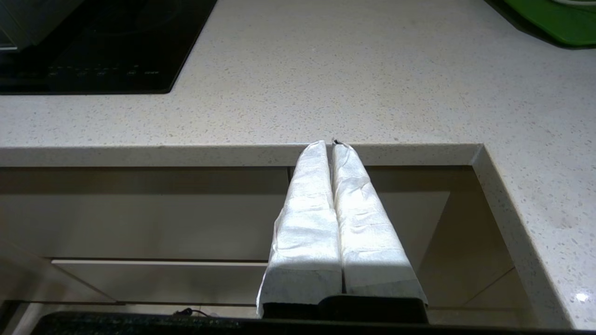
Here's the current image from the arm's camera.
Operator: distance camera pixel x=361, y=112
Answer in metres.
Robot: Pixel x=361, y=112 sits about 0.367 metres away.
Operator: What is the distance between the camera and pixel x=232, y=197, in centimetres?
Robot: Roughly 43.5 centimetres.
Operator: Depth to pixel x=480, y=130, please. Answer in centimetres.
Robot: Somewhere near 34.3 centimetres.
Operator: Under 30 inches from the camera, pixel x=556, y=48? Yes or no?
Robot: yes
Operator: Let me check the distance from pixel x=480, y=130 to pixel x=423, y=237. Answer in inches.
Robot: Best guess: 9.4 inches.
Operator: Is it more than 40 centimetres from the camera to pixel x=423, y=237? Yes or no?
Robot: yes
